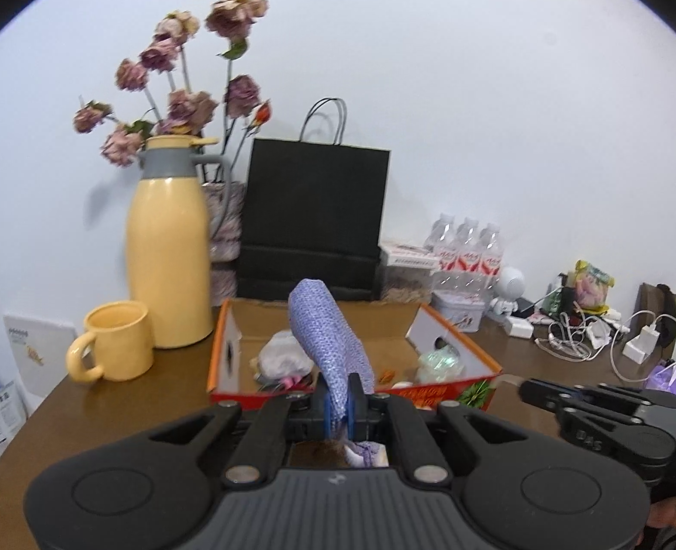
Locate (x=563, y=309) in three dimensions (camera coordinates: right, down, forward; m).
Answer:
(0.623, 0.080, 0.718)

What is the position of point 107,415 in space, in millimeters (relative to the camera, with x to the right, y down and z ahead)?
(-269, 154, 271)

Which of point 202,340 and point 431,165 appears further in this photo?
point 431,165

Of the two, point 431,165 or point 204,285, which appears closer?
point 204,285

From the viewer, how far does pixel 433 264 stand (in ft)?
1.811

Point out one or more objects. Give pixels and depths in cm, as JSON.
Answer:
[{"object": "black paper bag", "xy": [316, 218], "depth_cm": 57.2}, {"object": "iridescent wrapper", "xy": [440, 362], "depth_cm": 38.4}, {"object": "purple knitted cloth", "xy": [326, 334], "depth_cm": 14.2}, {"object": "open orange-red cardboard box", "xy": [395, 332], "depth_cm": 54.6}, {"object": "yellow mug", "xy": [114, 341], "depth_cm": 31.8}, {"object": "yellow jug", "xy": [167, 252], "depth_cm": 40.1}]

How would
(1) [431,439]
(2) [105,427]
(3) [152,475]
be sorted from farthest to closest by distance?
(2) [105,427] > (1) [431,439] > (3) [152,475]

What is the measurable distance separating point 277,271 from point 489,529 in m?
0.573

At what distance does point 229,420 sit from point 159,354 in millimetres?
411

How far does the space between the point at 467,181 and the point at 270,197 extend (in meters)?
0.441

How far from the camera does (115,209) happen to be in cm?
63.2

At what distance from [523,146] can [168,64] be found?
30.59 inches

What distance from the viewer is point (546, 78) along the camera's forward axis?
603 mm

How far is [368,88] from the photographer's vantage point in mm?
606

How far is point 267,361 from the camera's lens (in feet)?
1.220

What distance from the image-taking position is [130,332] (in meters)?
0.335

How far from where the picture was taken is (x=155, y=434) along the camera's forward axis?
0.219ft

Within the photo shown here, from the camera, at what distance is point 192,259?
43.0 cm
